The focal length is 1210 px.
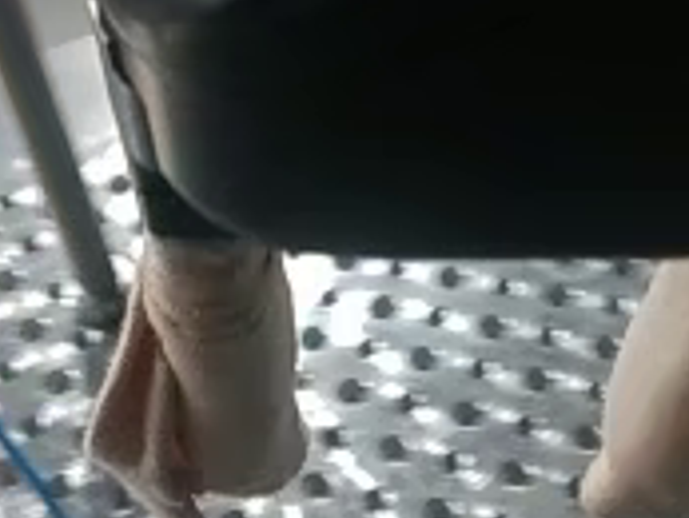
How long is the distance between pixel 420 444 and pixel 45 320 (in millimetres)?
104

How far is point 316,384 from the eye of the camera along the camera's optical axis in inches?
11.41

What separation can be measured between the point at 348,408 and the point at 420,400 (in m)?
0.02

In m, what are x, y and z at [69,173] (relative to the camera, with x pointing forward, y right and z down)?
(0.282, -0.062, -0.019)

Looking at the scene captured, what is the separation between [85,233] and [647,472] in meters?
0.18

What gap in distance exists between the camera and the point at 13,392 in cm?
29.5

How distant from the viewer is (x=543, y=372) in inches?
11.27

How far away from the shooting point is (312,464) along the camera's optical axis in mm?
273

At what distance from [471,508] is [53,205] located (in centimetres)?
11.9

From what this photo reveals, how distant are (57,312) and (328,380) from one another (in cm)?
7.5

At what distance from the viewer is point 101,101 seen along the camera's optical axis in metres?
0.37

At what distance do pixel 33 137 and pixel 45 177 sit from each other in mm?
12

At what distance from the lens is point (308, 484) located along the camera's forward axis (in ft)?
0.88

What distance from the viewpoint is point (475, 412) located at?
28.1cm

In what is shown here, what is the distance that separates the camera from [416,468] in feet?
0.88

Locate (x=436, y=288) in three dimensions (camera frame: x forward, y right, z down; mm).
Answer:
(309, 23, 8)

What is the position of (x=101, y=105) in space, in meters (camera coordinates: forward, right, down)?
(0.373, -0.073, -0.046)

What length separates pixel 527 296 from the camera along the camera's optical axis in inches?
11.98
